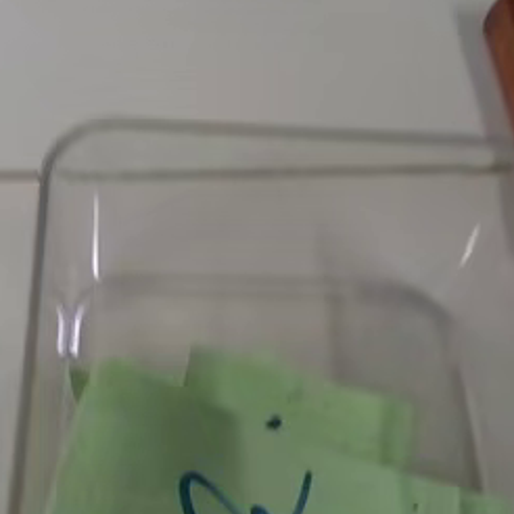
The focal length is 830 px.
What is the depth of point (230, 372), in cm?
17.7
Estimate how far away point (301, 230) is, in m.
0.217
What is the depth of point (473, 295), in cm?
21.2
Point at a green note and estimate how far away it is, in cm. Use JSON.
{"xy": [341, 421], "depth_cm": 17.2}
